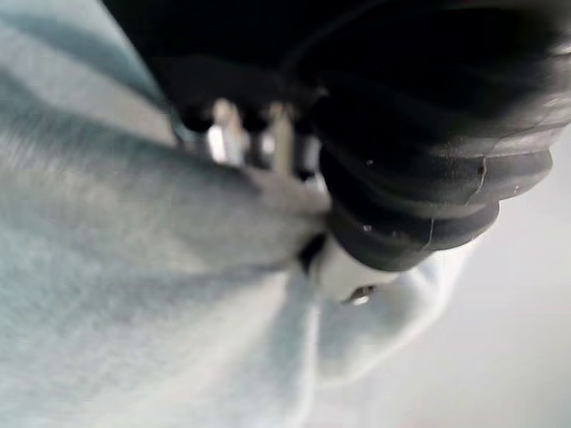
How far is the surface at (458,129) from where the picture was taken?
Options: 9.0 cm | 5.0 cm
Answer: 5.0 cm
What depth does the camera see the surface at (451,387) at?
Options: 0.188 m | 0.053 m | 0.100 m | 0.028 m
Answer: 0.188 m
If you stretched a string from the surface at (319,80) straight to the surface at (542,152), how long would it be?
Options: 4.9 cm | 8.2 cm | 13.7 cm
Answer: 4.9 cm
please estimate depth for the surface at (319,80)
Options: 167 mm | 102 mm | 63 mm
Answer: 63 mm
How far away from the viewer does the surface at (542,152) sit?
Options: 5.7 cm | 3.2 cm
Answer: 5.7 cm
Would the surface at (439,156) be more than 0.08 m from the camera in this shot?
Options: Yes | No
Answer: No
